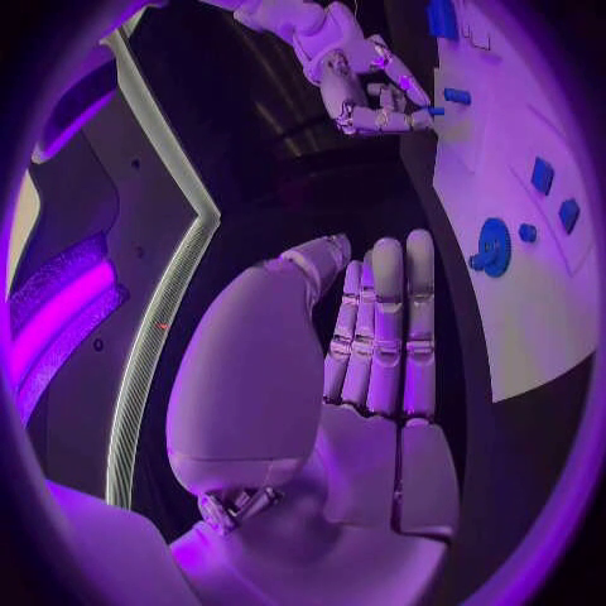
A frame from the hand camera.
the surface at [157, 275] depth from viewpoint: 1.3 metres
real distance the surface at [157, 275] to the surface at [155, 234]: 0.3 metres
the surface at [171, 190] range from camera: 1.3 metres
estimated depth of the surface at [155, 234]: 1.2 metres
